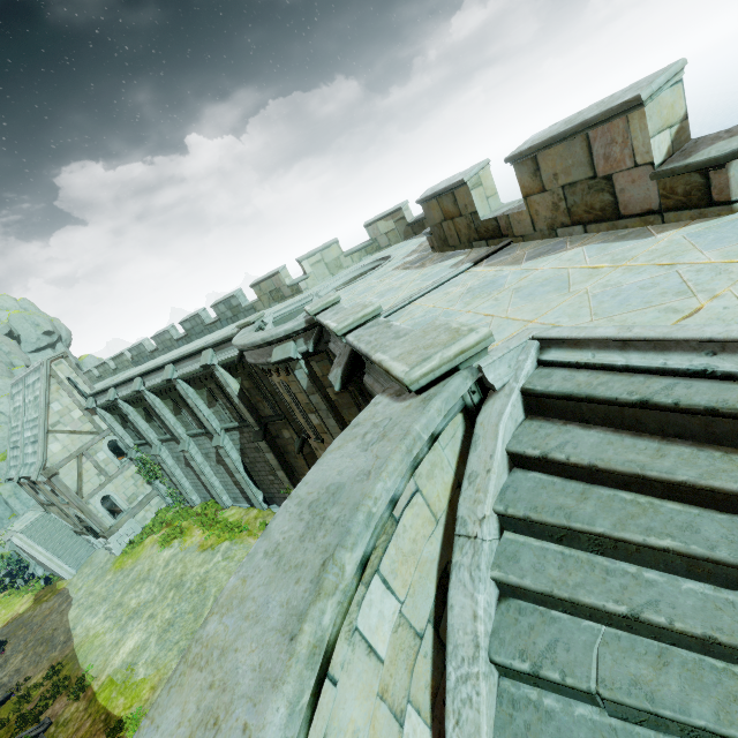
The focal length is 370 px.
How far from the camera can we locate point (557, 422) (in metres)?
3.09

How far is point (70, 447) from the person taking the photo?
24578 millimetres

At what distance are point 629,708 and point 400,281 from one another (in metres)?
8.01

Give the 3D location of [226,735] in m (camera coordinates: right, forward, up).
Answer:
(-0.59, 1.54, -1.52)

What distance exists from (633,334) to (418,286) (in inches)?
209

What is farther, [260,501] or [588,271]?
[260,501]

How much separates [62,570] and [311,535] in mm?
34847

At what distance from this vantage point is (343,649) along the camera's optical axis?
2098 millimetres

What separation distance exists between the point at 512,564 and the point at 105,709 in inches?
795

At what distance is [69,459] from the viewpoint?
79.8ft

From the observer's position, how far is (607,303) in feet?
11.3

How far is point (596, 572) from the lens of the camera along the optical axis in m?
2.49

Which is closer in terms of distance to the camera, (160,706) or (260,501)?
(160,706)

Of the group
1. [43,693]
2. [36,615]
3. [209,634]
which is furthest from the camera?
[36,615]

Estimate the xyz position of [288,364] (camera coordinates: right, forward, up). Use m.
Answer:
(-2.35, 10.84, 0.12)

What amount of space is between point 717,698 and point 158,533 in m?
29.7

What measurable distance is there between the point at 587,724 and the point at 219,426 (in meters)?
20.7

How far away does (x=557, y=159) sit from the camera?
17.4 feet

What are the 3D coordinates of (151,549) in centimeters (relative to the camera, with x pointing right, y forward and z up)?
(-1411, 2395, -1171)

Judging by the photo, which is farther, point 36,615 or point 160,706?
point 36,615

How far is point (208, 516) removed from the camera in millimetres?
23594

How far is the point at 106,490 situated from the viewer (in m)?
25.7

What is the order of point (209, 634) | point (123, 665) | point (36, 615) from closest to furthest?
point (209, 634) → point (123, 665) → point (36, 615)
